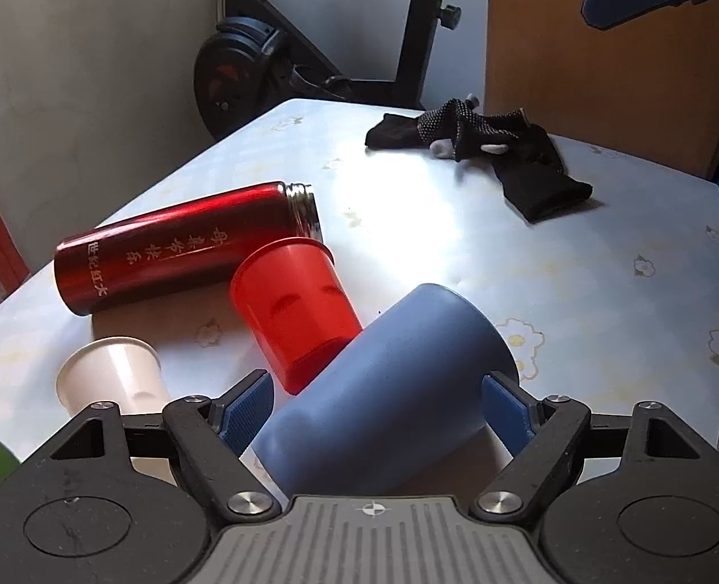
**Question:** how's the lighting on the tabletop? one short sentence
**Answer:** there's a bright, washed-out glare on the middle of the tabletop, with dimmer areas around it.

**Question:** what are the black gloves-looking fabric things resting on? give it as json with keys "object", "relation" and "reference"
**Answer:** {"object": "black fabric items", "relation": "on", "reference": "table"}

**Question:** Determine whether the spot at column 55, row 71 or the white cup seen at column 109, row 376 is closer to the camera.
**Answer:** white cup seen at column 109, row 376

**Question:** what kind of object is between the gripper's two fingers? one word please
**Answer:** cup

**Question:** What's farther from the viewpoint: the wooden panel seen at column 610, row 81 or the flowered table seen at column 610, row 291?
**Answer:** wooden panel

